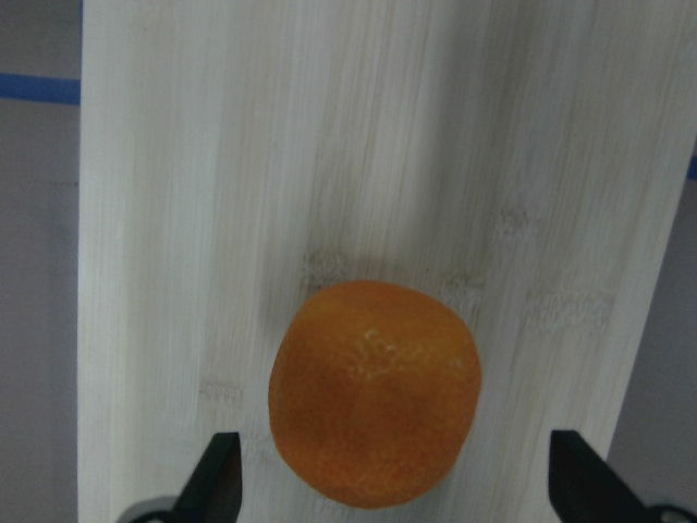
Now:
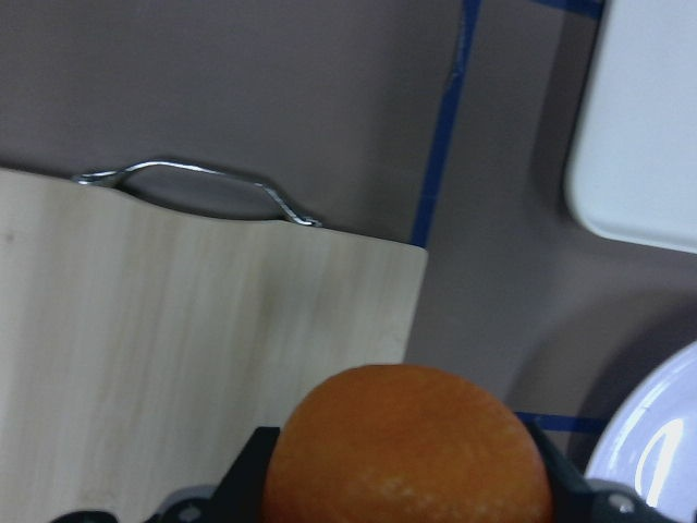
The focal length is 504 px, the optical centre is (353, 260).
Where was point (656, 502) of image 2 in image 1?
out of view
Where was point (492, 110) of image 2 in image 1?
out of view
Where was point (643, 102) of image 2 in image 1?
out of view
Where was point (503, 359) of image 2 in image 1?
out of view
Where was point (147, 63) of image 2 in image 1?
out of view
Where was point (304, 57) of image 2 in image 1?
out of view
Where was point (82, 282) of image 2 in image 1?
out of view
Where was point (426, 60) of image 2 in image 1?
out of view
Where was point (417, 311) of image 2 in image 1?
out of view
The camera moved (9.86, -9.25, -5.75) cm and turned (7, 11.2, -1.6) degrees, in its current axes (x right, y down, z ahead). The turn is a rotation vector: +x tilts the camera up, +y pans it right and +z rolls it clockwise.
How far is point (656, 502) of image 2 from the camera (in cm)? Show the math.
Match in image 1: out of view, so can't triangulate
Estimated depth ≈ 32.9 cm
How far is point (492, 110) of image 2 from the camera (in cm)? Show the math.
Match in image 1: out of view, so can't triangulate
Estimated depth ≈ 27.2 cm
